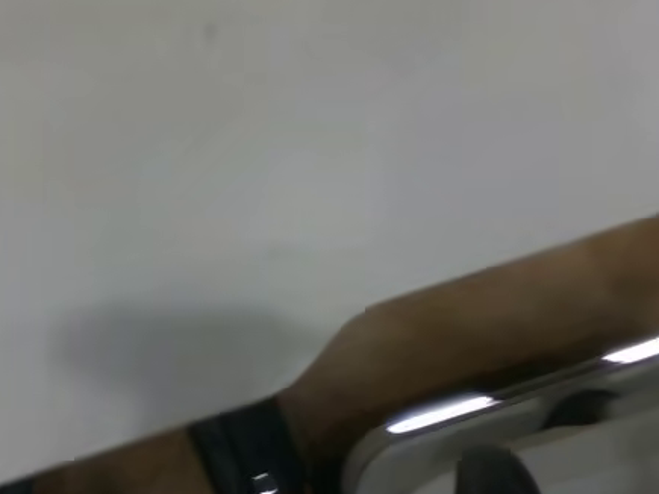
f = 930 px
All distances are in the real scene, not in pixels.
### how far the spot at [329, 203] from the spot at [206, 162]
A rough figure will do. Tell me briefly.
About 2 in.

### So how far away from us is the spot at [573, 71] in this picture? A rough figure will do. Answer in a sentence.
It's roughly 17 in from the lens.

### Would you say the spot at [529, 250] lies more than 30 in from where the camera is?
Nope.

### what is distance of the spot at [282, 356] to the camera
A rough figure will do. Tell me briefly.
Estimated at 16 in.

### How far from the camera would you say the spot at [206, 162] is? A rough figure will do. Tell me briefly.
Somewhere near 16 in.

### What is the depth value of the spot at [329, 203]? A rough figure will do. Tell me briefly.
About 16 in from the camera.

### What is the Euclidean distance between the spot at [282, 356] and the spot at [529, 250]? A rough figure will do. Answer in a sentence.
That's roughly 5 in.

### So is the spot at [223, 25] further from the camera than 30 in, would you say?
Nope.

